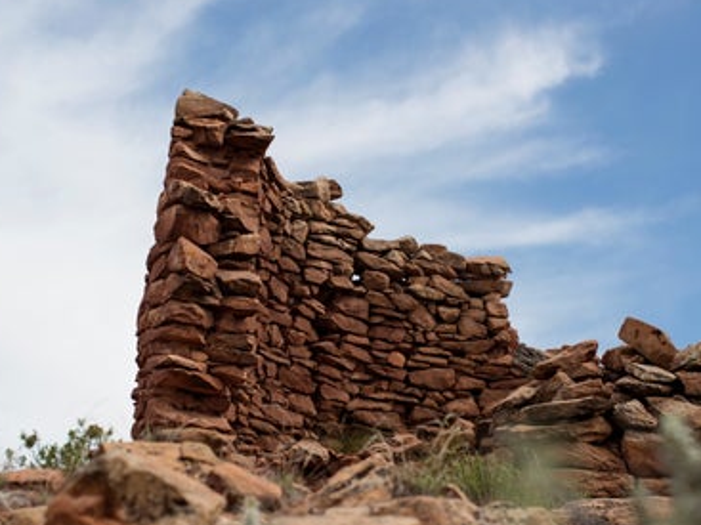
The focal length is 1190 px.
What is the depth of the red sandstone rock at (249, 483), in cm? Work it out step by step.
Endpoints: (207, 471), (281, 504)
True size ≈ 38.6 cm
Size in the image = √((281 - 207)² + (504 - 471)²) = 81 px
Depth = focal length × true size / size in the image = 1190 × 38.6 / 81 = 567.1 cm
